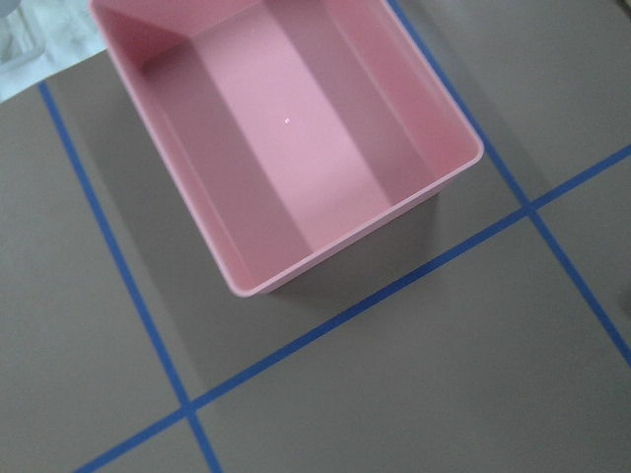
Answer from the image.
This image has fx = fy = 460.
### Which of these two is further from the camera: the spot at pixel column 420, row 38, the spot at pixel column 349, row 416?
The spot at pixel column 420, row 38, I'd say.

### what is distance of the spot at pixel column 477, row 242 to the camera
Around 47.7 cm.

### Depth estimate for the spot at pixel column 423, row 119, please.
I'd estimate 46.4 cm.

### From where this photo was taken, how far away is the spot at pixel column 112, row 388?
45.6 cm or so.

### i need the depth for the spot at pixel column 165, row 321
46.8 cm, roughly.

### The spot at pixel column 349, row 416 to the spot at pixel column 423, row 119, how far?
My estimate is 30.3 cm.

